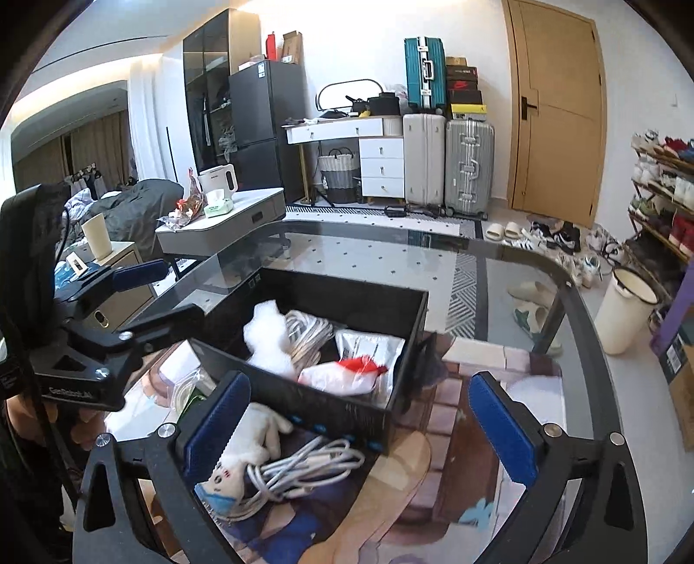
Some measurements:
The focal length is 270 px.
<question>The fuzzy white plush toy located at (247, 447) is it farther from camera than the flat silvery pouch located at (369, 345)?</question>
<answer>No</answer>
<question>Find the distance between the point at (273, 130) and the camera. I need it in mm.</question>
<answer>1841 mm</answer>
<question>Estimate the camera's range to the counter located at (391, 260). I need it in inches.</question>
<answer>17.6 in</answer>
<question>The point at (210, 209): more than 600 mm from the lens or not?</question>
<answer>Yes</answer>
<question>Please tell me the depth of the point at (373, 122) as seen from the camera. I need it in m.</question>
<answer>1.614 m</answer>
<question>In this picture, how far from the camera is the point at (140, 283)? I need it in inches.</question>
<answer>6.8 in</answer>
